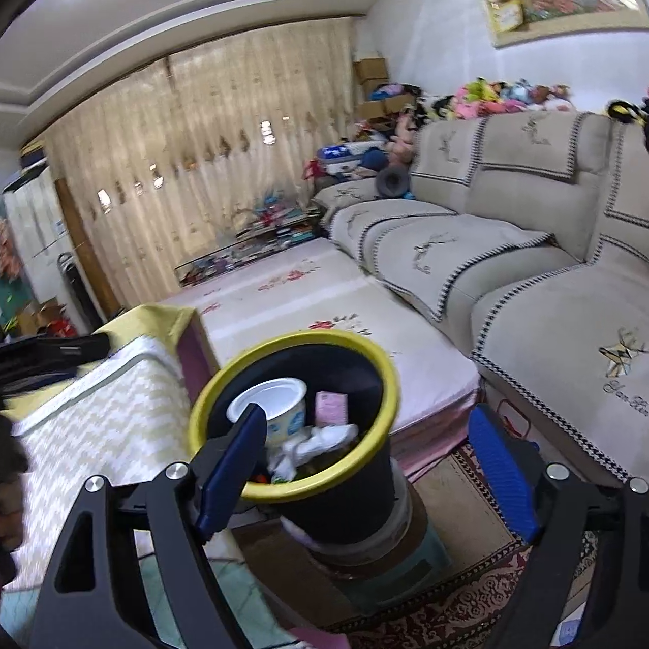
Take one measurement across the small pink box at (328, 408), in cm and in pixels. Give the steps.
Real size ≈ 4.5 cm
Endpoints: (314, 408), (347, 408)
Apparent size = 347 − 314 = 33 px
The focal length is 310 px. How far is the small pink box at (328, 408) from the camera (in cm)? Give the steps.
Depth = focal length × real size / apparent size = 310 × 4.5 / 33 = 42.3 cm
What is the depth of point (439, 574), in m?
0.609
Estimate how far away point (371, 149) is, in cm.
209.9
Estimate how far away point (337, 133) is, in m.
2.545
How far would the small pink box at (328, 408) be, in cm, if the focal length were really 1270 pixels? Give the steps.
Depth = focal length × real size / apparent size = 1270 × 4.5 / 33 = 173.2 cm
